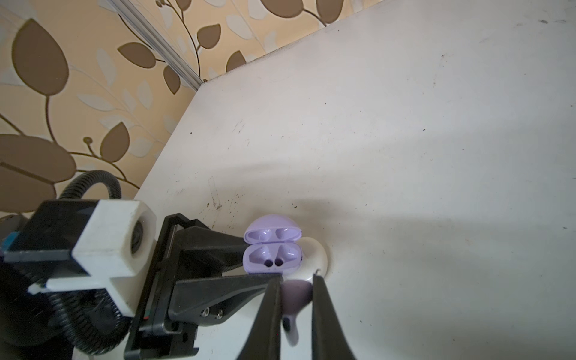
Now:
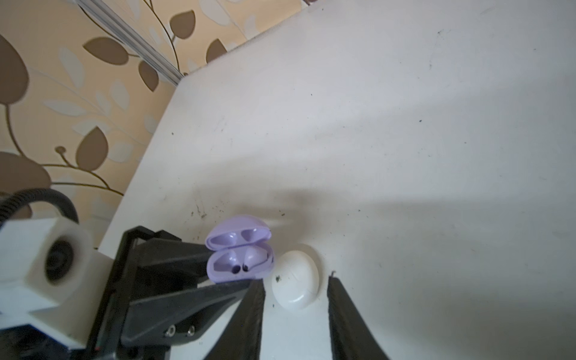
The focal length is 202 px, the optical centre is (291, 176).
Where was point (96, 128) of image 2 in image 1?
[121, 123]
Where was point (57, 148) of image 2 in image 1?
[85, 139]
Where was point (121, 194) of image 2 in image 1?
[137, 187]
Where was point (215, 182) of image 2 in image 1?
[231, 177]
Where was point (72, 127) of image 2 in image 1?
[100, 120]
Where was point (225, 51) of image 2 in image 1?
[245, 62]
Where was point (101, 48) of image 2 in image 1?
[133, 52]
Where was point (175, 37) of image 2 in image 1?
[200, 47]
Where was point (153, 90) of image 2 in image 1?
[174, 93]
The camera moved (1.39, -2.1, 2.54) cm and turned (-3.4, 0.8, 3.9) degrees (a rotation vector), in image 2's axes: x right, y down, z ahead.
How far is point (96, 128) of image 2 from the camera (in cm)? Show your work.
Same point in image 1: (121, 123)
Lens distortion: small
Corrected for the turn = (121, 123) rotated by (3.4, -0.8, -3.9) degrees = (110, 121)
Shift in x = 110 - 96 = 14 px
Pixels from centre = 110 - 291 = -181 px
Depth = (focal length · move right - pixels from centre · move ahead) / shift = (202 · 1.39 - (-181) · 2.54) / 14 = (280.78 - (-459.74)) / 14 = 740.52 / 14 = 52.9 cm
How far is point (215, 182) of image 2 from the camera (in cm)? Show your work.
Same point in image 1: (231, 177)
Lens distortion: small
Corrected for the turn = (231, 177) rotated by (3.4, -0.8, -3.9) degrees = (228, 169)
Shift in x = 228 - 215 = 13 px
Pixels from centre = 228 - 291 = -63 px
Depth = (focal length · move right - pixels from centre · move ahead) / shift = (202 · 1.39 - (-63) · 2.54) / 13 = (280.78 - (-160.02)) / 13 = 440.8 / 13 = 33.9 cm
